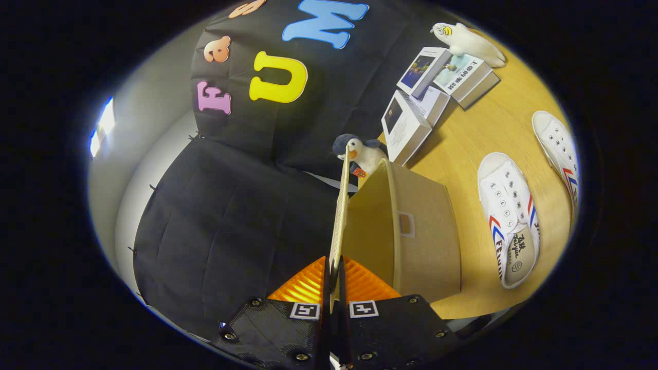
Prompt: distance from camera to the storage box at (422, 231) in inches? Round it.
Response: 8

Prompt: distance from camera to the surface at (421, 81) in inches? Round it.
Response: 12

Prompt: distance from camera to the surface at (262, 298) in inches? Round it.
Response: 3

Prompt: distance from camera to the surface at (243, 92) in inches? Round it.
Response: 26

Prompt: distance from camera to the surface at (363, 303) in inches? Round it.
Response: 3

